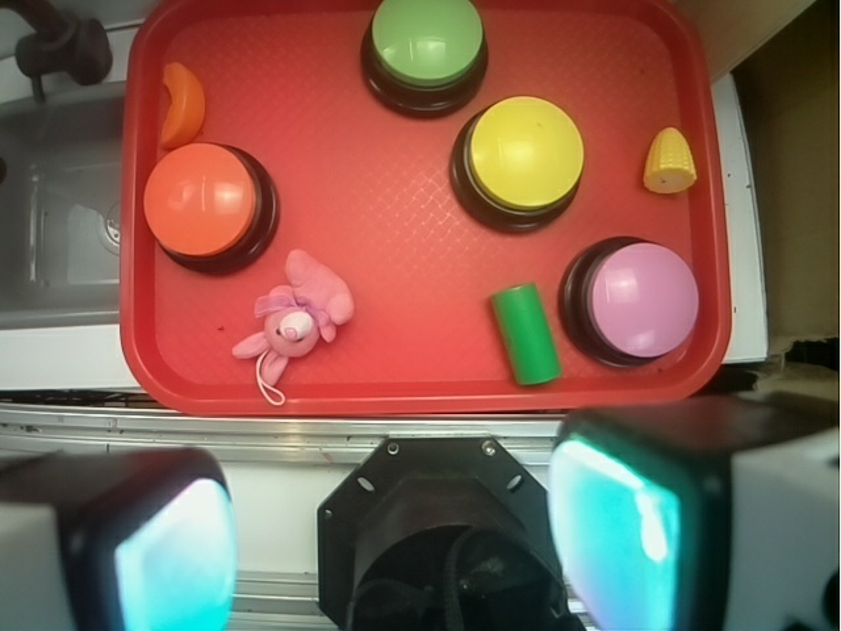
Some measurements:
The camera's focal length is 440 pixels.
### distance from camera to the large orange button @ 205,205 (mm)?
263 mm

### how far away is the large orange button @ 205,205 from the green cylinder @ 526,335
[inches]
8.5 in

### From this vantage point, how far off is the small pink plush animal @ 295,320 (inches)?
10.3 in

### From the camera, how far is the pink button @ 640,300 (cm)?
27.0 cm

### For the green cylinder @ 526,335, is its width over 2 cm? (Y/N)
Y

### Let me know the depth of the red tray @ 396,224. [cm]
30.0 cm

